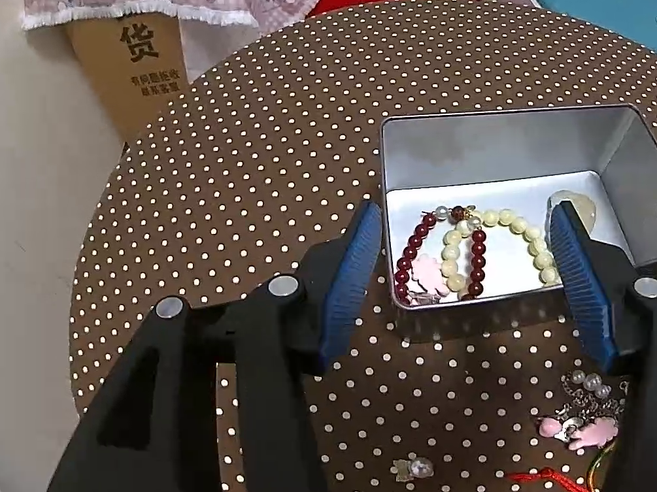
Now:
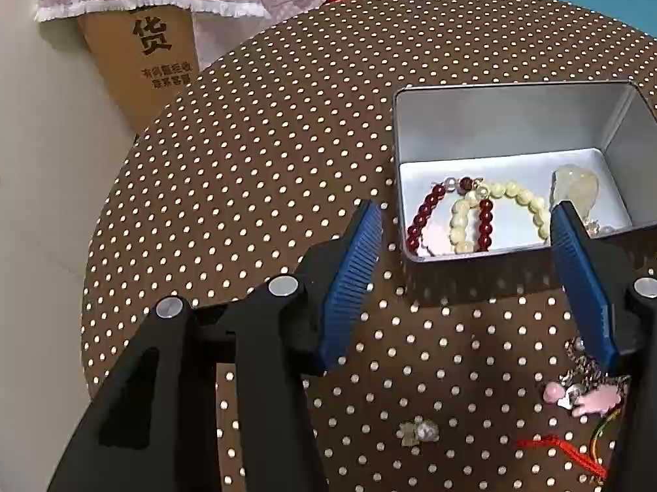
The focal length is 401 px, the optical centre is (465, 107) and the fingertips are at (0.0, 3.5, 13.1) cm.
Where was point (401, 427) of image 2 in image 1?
[395, 463]
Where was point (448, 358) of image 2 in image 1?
[442, 394]
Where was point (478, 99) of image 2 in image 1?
[471, 126]
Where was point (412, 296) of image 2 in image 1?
[402, 331]
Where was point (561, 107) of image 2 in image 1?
[557, 131]
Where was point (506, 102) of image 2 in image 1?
[500, 127]
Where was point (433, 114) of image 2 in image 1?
[422, 140]
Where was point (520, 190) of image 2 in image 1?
[514, 218]
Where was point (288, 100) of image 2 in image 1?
[278, 112]
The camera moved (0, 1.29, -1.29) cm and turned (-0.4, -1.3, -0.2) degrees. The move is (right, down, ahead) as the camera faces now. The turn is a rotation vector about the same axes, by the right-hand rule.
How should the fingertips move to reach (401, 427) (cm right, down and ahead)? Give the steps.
In image 1: (395, 463)
Lens distortion: too large to triangulate
Depth by eye ~ 14.3 cm
Right of the camera ~ -3.0 cm
Down from the camera ~ 15.2 cm
Offset = (right, down, depth) - fingertips = (-3.0, 15.2, 14.3) - (0.0, 3.5, 13.1) = (-3.0, 11.7, 1.2) cm
Between the fingers? no
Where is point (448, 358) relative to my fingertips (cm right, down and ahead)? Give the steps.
In image 1: (442, 394)
Lens distortion: too large to triangulate
Depth by eye ~ 17.3 cm
Right of the camera ~ -0.8 cm
Down from the camera ~ 12.6 cm
Offset = (right, down, depth) - fingertips = (-0.8, 12.6, 17.3) - (0.0, 3.5, 13.1) = (-0.8, 9.1, 4.2) cm
Between the fingers? no
